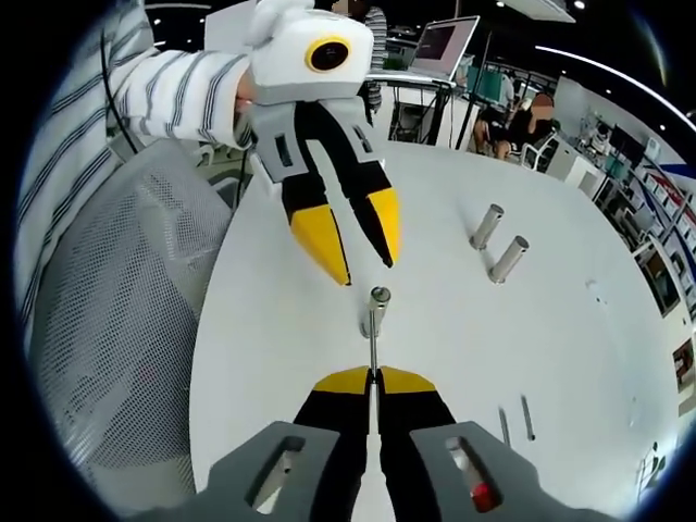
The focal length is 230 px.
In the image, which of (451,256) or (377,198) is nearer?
(377,198)

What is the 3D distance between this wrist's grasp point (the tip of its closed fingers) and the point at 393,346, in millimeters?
71

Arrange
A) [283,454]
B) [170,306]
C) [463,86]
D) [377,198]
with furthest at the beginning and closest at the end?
[463,86]
[170,306]
[377,198]
[283,454]

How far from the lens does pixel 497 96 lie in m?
1.125

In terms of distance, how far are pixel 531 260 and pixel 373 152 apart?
11.52 inches

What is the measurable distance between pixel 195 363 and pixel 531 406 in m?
0.328

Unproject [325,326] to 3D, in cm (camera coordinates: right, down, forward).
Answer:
(-3.3, 5.5, 20.0)

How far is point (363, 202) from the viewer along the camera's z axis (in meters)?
0.136

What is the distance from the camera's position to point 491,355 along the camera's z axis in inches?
7.45

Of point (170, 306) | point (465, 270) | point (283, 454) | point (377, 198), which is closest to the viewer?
point (283, 454)

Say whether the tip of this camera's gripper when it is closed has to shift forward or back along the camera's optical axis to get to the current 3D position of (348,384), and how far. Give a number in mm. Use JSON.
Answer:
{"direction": "back", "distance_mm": 36}

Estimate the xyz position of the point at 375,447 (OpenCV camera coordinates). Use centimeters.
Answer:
(1.0, 13.8, 13.5)

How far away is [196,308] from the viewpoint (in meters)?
0.220

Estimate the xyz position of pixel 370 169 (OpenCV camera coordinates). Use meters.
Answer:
(0.005, -0.062, 0.138)

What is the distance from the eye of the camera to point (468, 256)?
0.272 m

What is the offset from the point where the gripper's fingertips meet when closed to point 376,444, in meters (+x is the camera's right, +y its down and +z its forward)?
(0.007, 0.074, 0.011)

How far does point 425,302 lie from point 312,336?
0.376 ft

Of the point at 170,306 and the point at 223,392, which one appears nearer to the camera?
the point at 223,392

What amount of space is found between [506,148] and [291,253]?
2194 mm

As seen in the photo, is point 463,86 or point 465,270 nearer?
point 465,270

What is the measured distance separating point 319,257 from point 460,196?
0.331 meters

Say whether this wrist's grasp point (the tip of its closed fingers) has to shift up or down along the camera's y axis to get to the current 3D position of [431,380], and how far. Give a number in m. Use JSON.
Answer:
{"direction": "down", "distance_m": 0.036}

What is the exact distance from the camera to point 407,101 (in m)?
1.543

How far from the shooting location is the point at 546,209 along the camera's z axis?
400 mm

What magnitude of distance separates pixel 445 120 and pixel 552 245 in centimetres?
179.9

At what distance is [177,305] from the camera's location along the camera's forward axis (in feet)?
0.642

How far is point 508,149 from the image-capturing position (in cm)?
158.9
